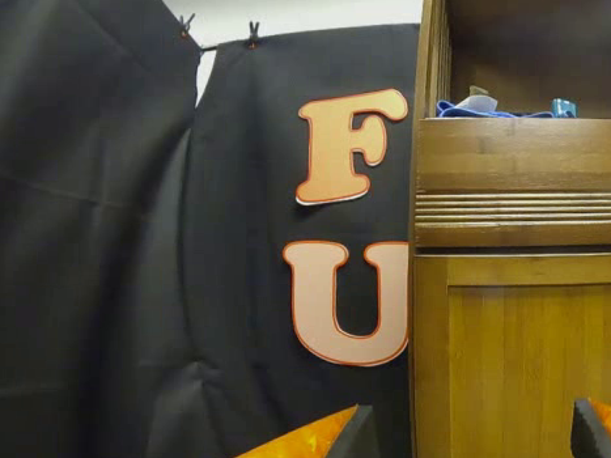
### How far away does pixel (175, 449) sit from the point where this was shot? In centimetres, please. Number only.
81.1

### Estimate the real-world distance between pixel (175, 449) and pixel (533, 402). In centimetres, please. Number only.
81.6

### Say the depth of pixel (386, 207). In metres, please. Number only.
0.912

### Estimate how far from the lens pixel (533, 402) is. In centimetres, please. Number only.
32.3

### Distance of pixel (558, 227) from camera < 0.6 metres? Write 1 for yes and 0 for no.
1

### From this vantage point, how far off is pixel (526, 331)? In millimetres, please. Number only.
334

